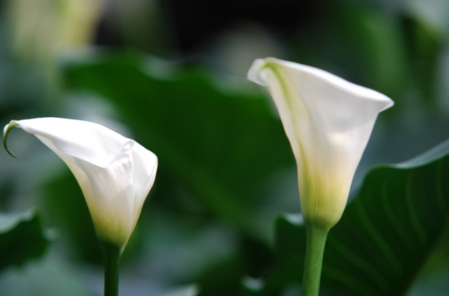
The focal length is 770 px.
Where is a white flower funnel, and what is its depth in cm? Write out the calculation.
Position in the image: (322, 130)
Edge pixels: (302, 65), (338, 220)
Apparent span = sqrt((338 - 302)^2 + (220 - 65)^2) = 159 px
Actual span: about 11.0 cm
Depth = focal length * actual span / apparent span = 770 * 11.0 / 159 = 53.3 cm
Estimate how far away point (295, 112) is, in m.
0.530
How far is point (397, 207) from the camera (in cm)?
73.8
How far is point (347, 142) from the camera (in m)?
0.536
